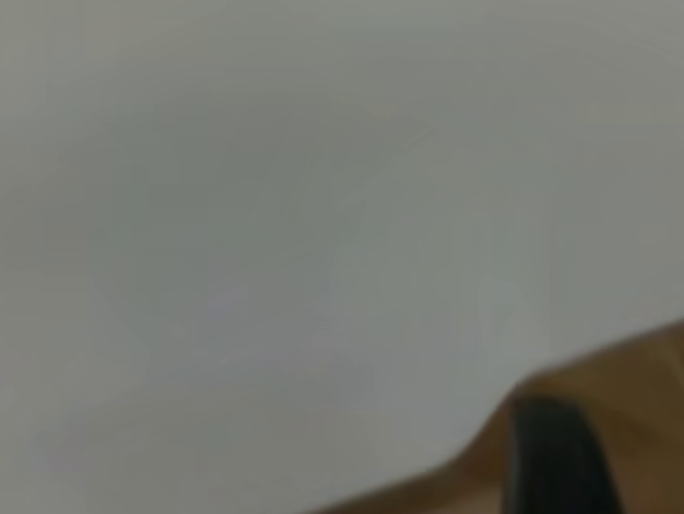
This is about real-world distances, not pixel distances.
**Question:** Give me the direct distance from the spot at pixel (68, 121) to the spot at pixel (342, 346). Reply in plain English.
**Answer:** I get 159mm.

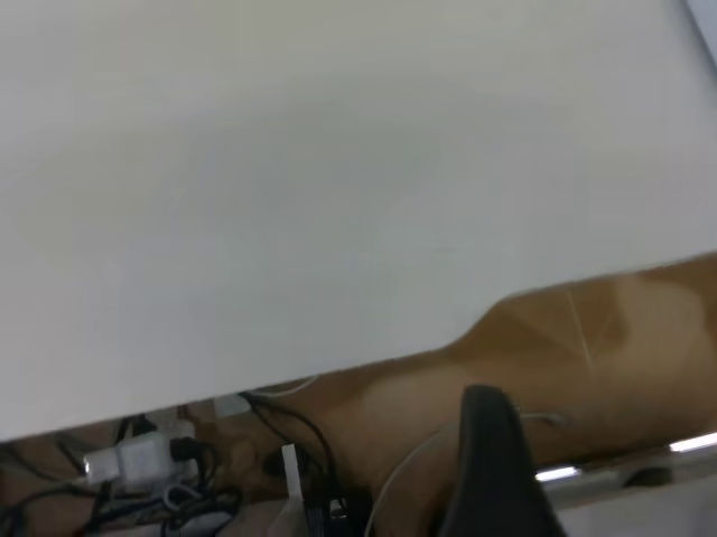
**Question:** Give me the direct distance from the white power strip at (147, 463) to the spot at pixel (266, 342). Reply in plain English.
**Answer:** I get 849mm.

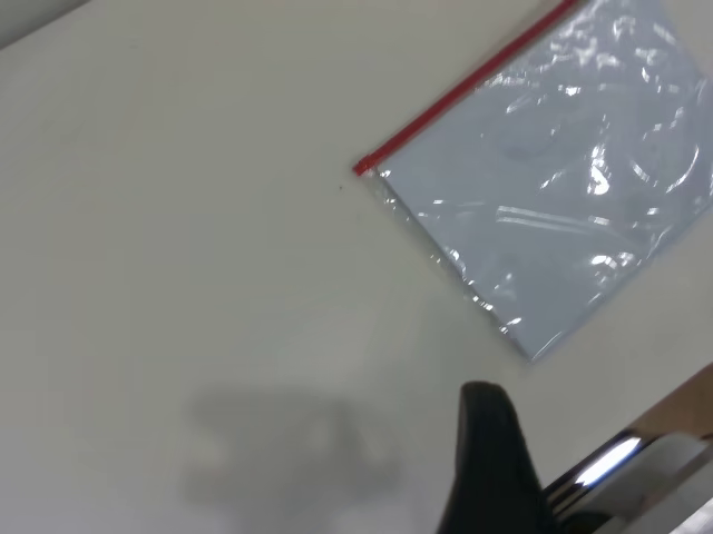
**Question:** Give me the direct distance from the bag at (557, 188) to the spot at pixel (294, 224). Reply in plain English.
**Answer:** I get 238mm.

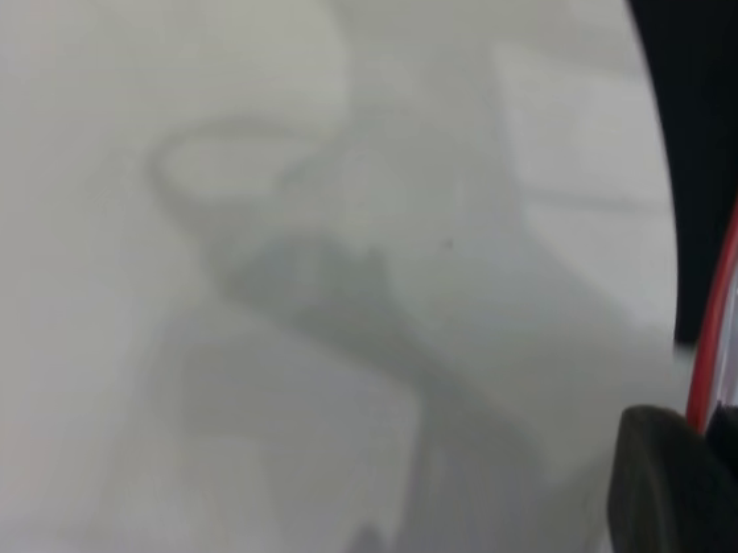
**Question:** Give me the direct distance from the spot at pixel (660, 362) to the spot at pixel (157, 424). Reply in plain English.
**Answer:** I get 166mm.

